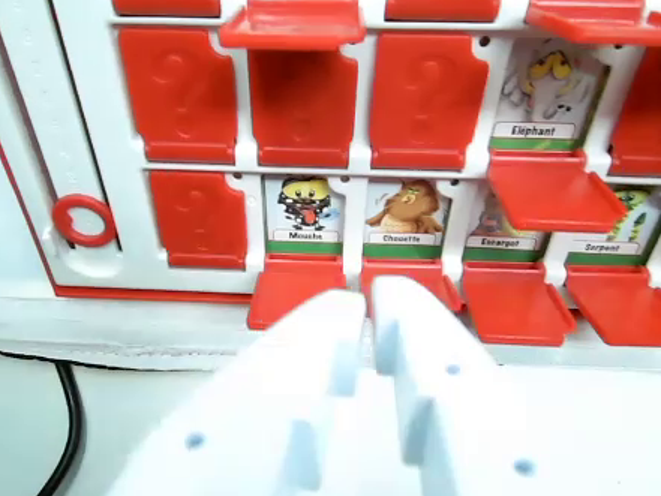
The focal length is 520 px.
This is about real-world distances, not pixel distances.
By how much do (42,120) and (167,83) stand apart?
4.0 cm

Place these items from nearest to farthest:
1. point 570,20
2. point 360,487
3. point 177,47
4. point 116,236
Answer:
1. point 570,20
2. point 177,47
3. point 116,236
4. point 360,487

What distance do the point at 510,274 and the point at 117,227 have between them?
0.13m

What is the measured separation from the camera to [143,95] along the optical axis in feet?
0.45

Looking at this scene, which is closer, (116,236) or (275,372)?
(275,372)

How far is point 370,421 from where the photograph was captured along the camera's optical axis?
194 millimetres

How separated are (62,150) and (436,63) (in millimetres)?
108

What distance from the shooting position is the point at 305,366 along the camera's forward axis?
3.10 inches

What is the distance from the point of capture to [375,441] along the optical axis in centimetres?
19.2

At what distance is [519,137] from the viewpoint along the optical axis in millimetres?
148

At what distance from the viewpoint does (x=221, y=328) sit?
18.8 centimetres

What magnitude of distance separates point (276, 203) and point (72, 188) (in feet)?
0.20

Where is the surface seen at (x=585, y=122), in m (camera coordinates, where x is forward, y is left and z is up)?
(0.143, -0.068, 0.034)

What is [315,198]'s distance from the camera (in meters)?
0.16

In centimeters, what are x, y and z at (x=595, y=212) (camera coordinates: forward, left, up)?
(12.6, -6.3, 0.9)

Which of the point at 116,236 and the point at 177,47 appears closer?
the point at 177,47

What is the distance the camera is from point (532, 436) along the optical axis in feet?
0.21

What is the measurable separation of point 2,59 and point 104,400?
124 millimetres

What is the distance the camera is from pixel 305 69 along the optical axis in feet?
0.43

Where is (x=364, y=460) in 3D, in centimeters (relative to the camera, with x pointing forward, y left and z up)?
(19.1, -1.2, -7.8)

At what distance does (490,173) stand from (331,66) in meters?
0.05

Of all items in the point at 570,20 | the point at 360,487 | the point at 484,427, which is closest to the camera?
the point at 484,427

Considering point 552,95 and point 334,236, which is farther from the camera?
point 334,236
